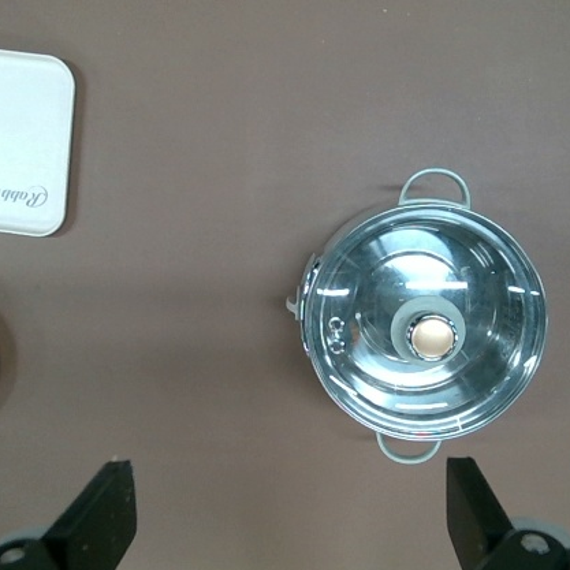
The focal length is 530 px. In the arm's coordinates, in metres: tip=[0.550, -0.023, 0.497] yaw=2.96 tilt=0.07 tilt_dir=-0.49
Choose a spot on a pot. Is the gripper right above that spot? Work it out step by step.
Pot: at (418, 308)
Where the gripper would land: (336, 294)
Error right in the picture ≈ 0.080 m
Error up in the picture ≈ -0.005 m
Picture right, in the arm's axes = (cos(yaw), sin(yaw)) = (cos(2.96), sin(2.96)) = (-0.984, 0.181)
Picture up, in the arm's axes = (-sin(yaw), cos(yaw)) = (-0.181, -0.984)
Move = error right · picture right + error up · picture up = 0.080 · (-0.984, 0.181) + (-0.005) · (-0.181, -0.984) = (-0.078, 0.019) m
New position = tip + move = (0.550, -0.023) + (-0.078, 0.019) = (0.472, -0.004) m
Length of the move = √((-0.078)² + 0.019²) = 0.080 m
Lined up (within 0.02 m)? 0.080 ≥ 0.02, so no
